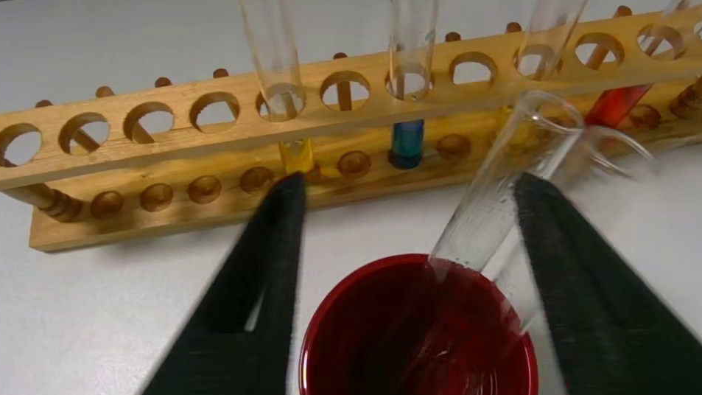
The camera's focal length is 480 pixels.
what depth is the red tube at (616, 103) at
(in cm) It's roughly 25.4 cm from the lens.
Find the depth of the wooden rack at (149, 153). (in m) Approximately 0.210 m.
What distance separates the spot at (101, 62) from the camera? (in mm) The depth is 352 mm.
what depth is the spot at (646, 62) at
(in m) Depth: 0.210 m.
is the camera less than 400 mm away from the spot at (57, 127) yes
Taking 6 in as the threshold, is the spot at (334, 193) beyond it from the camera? yes
